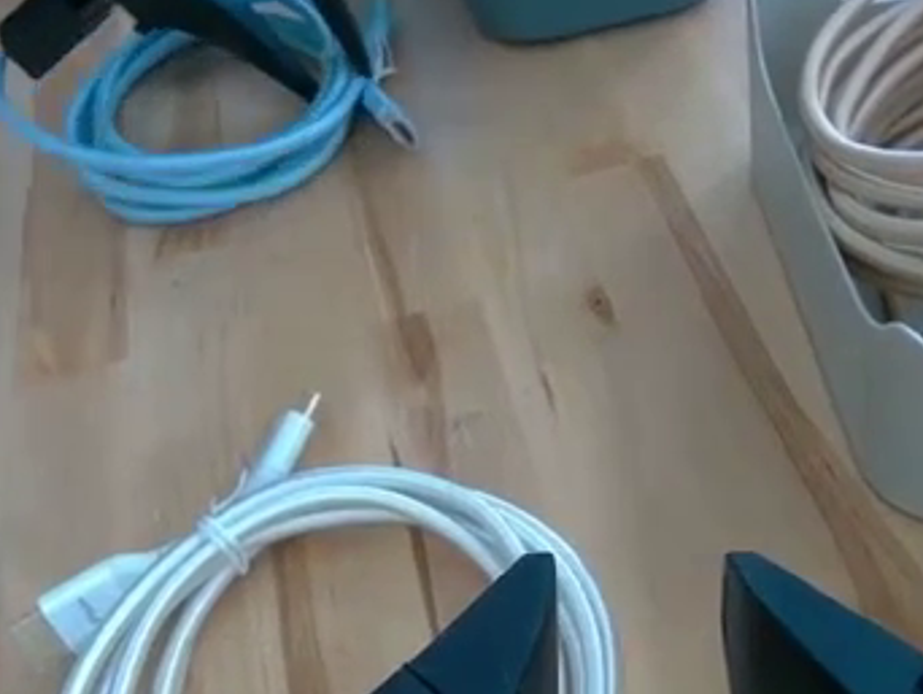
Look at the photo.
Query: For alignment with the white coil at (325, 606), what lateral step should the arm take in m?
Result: left 0.087
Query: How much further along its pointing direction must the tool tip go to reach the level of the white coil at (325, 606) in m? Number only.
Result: 0.140
